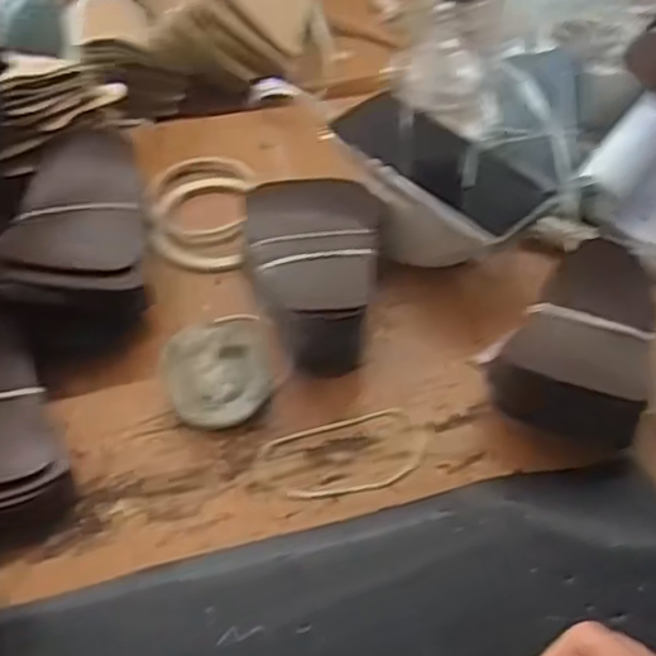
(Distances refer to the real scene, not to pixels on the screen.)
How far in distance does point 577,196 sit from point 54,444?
1.283 ft

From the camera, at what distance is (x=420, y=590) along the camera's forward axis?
42.6cm

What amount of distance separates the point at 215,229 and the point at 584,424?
1.007 feet

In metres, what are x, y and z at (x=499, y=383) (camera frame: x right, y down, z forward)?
(0.104, 0.034, 0.511)

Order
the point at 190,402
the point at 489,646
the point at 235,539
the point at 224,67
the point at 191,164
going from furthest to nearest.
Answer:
the point at 224,67, the point at 191,164, the point at 190,402, the point at 235,539, the point at 489,646

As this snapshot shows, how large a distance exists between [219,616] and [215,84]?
49.2 centimetres

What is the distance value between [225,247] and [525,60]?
10.87 inches

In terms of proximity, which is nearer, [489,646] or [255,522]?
[489,646]

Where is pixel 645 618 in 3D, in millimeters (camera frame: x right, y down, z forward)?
(160, 147, 422)

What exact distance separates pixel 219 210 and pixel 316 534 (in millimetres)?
283

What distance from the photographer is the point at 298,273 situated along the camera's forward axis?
530 millimetres

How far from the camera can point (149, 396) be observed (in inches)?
20.58

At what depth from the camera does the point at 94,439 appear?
1.670ft

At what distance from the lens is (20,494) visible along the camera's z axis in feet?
1.550

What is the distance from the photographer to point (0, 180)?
1.964 feet

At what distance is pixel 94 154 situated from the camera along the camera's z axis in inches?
23.93

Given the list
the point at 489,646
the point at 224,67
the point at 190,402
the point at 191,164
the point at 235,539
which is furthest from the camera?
the point at 224,67

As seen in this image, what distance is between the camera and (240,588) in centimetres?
43.2

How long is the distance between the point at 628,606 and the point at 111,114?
50.2 centimetres

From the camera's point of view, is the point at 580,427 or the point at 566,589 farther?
the point at 580,427

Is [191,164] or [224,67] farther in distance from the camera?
[224,67]

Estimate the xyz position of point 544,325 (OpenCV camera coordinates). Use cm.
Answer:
(13.9, -0.2, 54.1)

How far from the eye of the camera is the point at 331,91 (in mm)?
788
